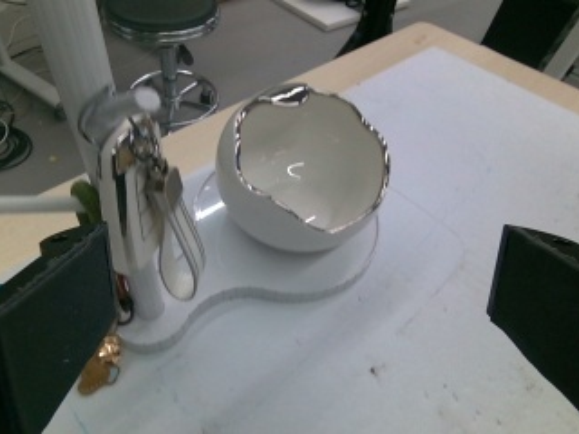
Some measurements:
Q1. Between the surface at (40, 82) and the surface at (301, 297), what's the distance? Roughly is fine. Say it as you would aloud.
A1. sixty-one inches

Q2. I want to know how far the surface at (301, 297) is from the camera. Roughly is fine. Say it as you would aloud.
A2. twelve inches

Q3. distance from camera to the surface at (40, 82)? Roughly is fine. Say it as you would aloud.
A3. fifty-five inches

